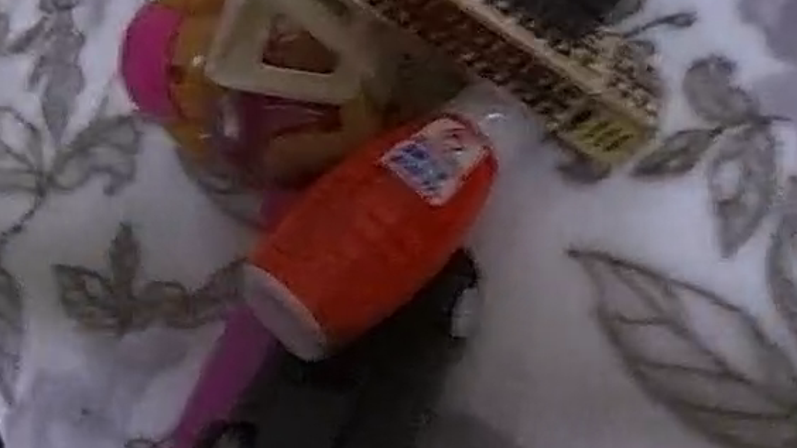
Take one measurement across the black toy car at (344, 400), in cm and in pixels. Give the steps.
Physical span ≈ 3.2 cm
Opposite edges: (265, 363), (420, 437)
Span in pixels = √((420 − 265)² + (437 − 363)²) = 172 px
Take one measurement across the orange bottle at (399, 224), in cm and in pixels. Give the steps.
Physical span ≈ 2.6 cm
Opposite edges: (341, 166), (442, 267)
Span in pixels = √((442 − 341)² + (267 − 166)²) = 143 px
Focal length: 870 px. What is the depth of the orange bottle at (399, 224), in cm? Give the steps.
Depth = focal length × physical span / span in pixels = 870 × 2.6 / 143 = 15.8 cm
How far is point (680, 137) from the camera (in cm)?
17.8
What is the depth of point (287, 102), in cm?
17.9
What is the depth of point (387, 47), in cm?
17.1
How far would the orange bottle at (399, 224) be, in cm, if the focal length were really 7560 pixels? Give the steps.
Depth = focal length × physical span / span in pixels = 7560 × 2.6 / 143 = 137.5 cm
